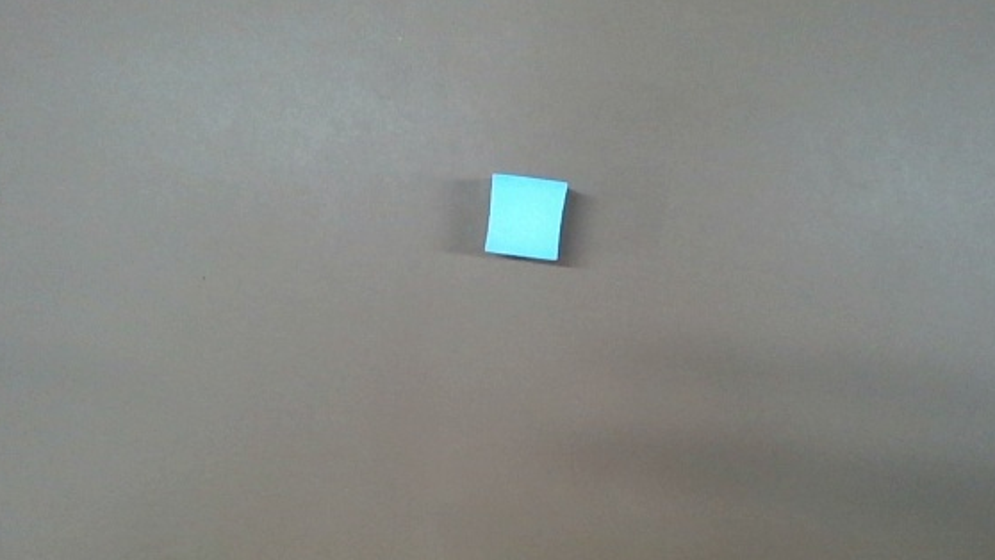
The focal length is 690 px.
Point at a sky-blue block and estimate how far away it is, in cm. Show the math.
Position in the image: (525, 222)
Endpoints: (521, 255), (531, 177)
Apparent span = sqrt((531 - 521)**2 + (255 - 177)**2) = 79 px
Real span ~ 6.2 cm
Depth = focal length * real span / apparent span = 690 * 6.2 / 79 = 54.2 cm
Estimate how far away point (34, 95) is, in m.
0.588
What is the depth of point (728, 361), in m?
0.620
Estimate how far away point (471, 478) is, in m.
0.643
